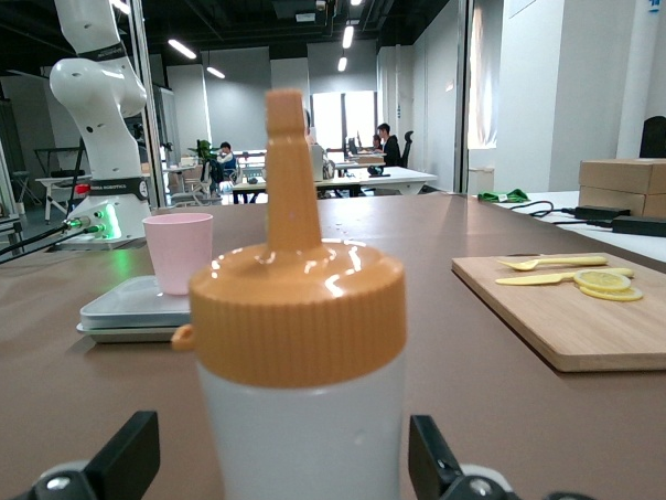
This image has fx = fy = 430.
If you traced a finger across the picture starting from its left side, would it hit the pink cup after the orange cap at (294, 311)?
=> no
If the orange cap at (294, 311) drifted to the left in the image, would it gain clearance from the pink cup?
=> no
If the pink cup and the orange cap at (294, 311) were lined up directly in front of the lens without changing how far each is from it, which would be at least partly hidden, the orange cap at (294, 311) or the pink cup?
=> the pink cup
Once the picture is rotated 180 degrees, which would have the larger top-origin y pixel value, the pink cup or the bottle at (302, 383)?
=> the pink cup
